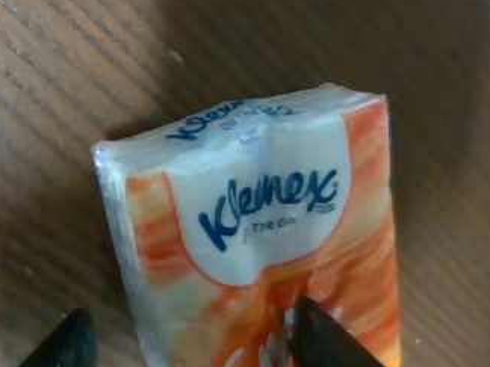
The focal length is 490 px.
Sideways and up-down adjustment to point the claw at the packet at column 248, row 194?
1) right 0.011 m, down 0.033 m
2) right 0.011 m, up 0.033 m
2) right 0.011 m, up 0.033 m
